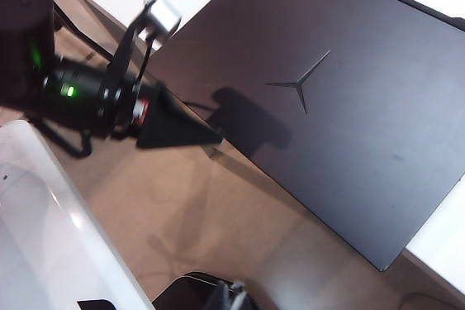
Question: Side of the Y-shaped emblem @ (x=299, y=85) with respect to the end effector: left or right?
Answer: right

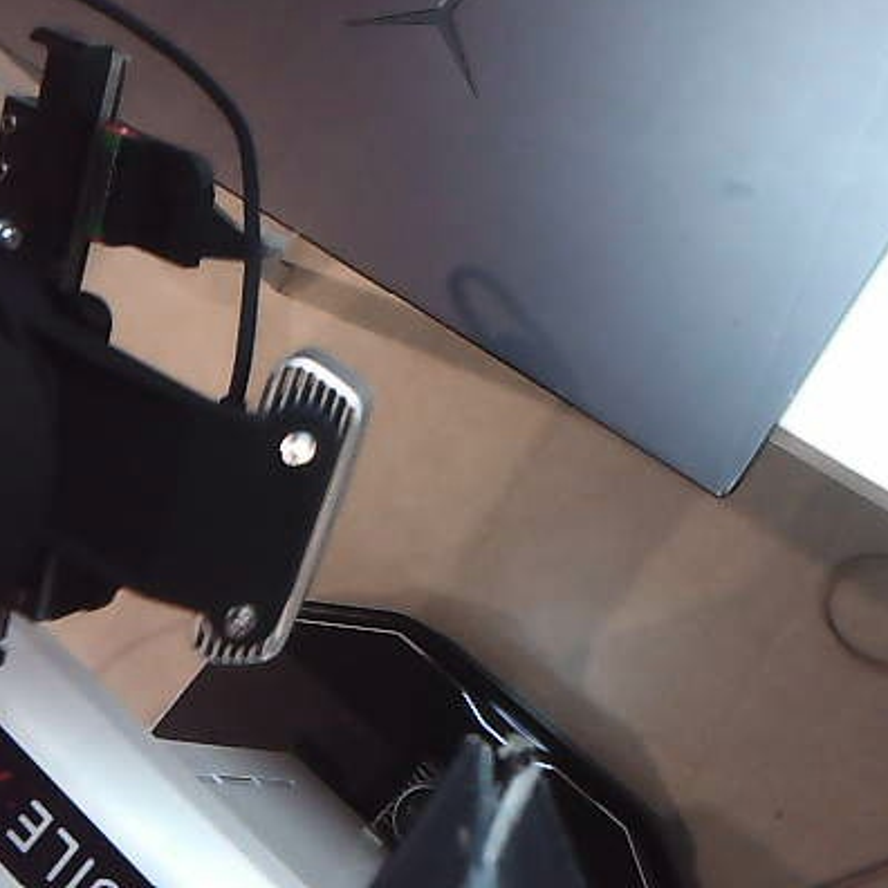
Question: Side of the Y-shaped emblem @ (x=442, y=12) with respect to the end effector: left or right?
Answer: left

